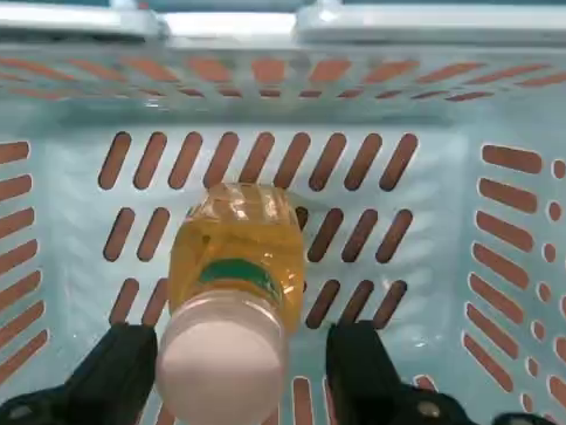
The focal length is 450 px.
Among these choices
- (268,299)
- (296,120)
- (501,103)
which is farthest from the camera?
(296,120)

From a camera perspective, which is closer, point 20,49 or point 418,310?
point 20,49

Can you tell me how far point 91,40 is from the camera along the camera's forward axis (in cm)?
10.2

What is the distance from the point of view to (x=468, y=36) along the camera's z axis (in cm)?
9.9

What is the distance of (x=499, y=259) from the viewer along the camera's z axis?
24.7 centimetres

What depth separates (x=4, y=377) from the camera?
0.242 meters

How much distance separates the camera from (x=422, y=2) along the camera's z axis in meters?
0.093

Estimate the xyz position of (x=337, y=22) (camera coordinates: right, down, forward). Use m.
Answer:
(0.012, -0.040, 0.095)

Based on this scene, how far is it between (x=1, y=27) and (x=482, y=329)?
0.269 m

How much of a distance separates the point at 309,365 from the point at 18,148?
22.2 centimetres

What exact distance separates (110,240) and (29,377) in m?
0.090

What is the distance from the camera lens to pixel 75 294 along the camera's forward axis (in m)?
0.296

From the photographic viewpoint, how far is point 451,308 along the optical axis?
0.300 m

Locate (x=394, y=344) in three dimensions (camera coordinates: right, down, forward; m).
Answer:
(0.076, 0.089, 0.312)

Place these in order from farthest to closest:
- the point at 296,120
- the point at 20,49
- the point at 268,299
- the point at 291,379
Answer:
the point at 291,379
the point at 296,120
the point at 268,299
the point at 20,49

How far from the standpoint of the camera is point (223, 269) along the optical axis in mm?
167

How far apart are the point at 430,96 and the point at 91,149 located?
0.199 meters

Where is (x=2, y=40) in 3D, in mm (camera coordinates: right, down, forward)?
(-66, -40, 102)

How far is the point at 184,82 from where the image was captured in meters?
0.175

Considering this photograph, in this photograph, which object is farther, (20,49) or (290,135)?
(290,135)

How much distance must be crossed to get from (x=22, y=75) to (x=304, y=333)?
22.7 centimetres

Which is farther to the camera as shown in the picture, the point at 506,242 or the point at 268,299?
the point at 506,242

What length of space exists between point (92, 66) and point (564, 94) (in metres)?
0.175
